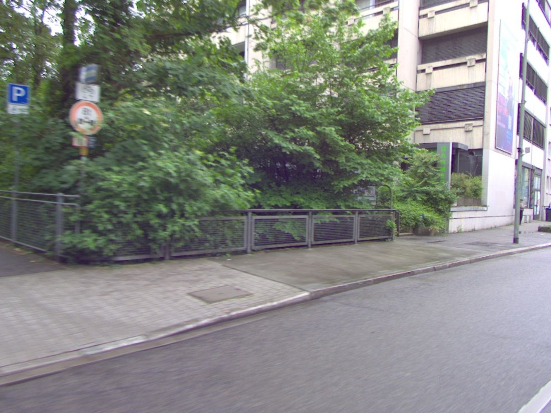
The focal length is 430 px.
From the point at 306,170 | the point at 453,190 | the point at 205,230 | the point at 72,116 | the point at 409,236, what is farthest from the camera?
the point at 453,190

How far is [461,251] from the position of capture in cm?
1239

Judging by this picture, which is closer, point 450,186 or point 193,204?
point 193,204

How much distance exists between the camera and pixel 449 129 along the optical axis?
25.0m

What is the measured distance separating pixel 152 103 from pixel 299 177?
753 centimetres

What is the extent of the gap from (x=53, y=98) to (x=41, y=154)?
1.46m

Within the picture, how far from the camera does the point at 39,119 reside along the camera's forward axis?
9.44m

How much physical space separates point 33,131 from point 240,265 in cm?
617

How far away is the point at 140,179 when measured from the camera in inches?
295

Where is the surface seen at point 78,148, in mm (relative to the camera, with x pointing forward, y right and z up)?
(8997, -4349, 1228)

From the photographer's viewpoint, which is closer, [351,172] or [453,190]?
[351,172]

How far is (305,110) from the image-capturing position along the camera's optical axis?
13.5 metres

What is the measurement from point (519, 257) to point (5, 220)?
13251mm

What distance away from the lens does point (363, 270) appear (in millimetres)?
8610

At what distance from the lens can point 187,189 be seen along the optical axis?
8260mm

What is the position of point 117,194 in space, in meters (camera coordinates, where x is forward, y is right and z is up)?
(7.51, -2.88, 0.21)

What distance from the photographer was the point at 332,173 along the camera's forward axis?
14.4 meters

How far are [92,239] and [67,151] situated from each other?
2675 millimetres

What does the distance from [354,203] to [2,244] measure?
9.71m

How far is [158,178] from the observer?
7.65 metres

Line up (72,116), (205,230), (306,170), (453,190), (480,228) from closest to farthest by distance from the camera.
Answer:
(72,116) < (205,230) < (306,170) < (453,190) < (480,228)

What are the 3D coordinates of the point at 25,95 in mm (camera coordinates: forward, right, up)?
(8911, -5557, 2380)

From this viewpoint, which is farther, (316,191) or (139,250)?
(316,191)
